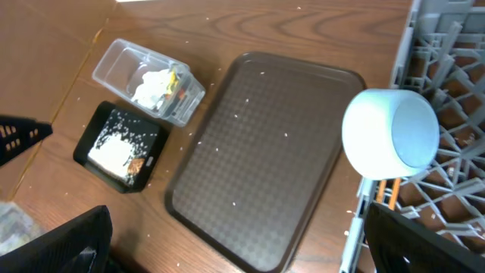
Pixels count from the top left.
the wooden stick at x=396, y=185 lateral offset from jaws - right 0.23 m
the wooden stick at x=396, y=185 along-axis offset from the fingertips - 0.23 m
